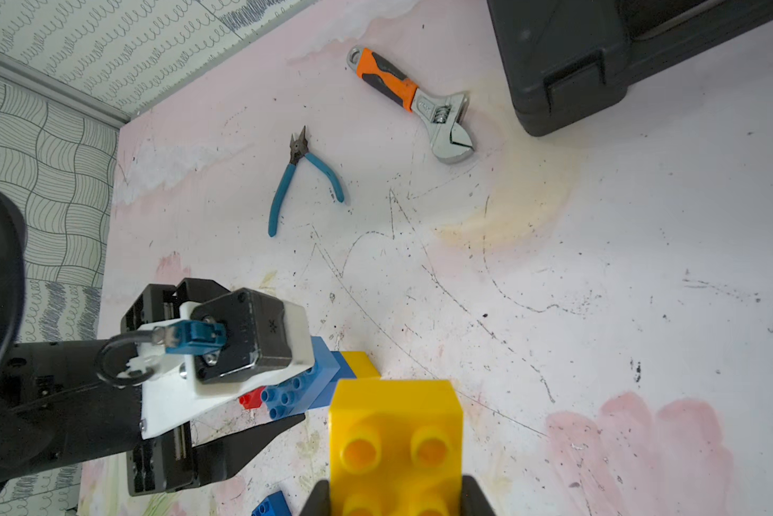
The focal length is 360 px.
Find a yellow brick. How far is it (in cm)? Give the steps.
Position in the image: (396, 420)
Edges: (330, 499), (459, 499)
Span in pixels = 459 - 330 = 129 px
Real span ≈ 3.0 cm
Distance from the camera = focal length * real span / span in pixels = 360 * 3.0 / 129 = 8.4 cm
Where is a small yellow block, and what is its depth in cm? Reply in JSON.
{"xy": [357, 359], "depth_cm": 33.8}
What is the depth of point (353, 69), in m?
0.405
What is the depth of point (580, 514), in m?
0.248
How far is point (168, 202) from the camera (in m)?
0.597
